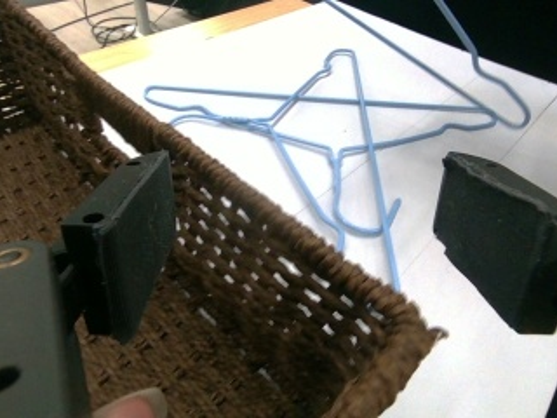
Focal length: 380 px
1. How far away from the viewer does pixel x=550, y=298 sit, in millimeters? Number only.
76
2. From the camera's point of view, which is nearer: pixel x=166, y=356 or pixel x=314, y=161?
pixel x=166, y=356
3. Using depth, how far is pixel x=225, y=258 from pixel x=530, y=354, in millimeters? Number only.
205
